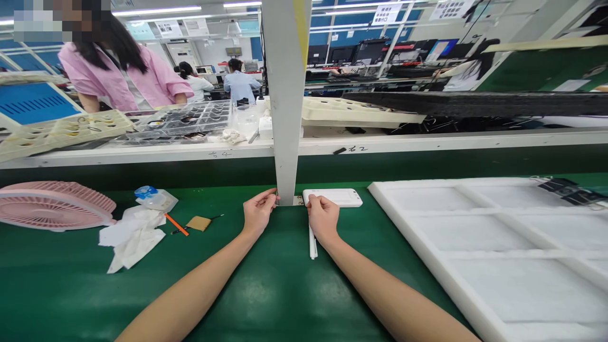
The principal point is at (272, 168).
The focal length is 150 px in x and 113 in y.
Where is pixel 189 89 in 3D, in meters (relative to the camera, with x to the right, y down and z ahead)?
(-0.536, -0.675, 0.957)

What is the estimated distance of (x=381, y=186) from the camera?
0.418 meters

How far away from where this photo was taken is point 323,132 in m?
0.352

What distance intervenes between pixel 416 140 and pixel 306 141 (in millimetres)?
221

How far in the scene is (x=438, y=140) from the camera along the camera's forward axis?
0.972ft

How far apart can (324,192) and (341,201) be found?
5.1cm

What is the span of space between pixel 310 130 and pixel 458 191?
474 millimetres

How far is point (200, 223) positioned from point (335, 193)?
0.377 metres

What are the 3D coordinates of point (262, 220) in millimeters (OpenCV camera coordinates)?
(-20, 146, 319)

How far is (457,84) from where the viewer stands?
84.16 inches

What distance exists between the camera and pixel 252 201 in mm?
349

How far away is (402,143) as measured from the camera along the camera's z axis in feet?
0.968

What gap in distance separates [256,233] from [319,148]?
0.871ft

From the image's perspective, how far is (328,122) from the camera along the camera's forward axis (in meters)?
0.262

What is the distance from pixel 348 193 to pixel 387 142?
19.9 centimetres

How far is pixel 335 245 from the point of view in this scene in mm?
288

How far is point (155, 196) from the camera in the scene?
0.378 m

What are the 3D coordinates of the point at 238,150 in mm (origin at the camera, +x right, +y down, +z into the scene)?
(-68, -48, 296)
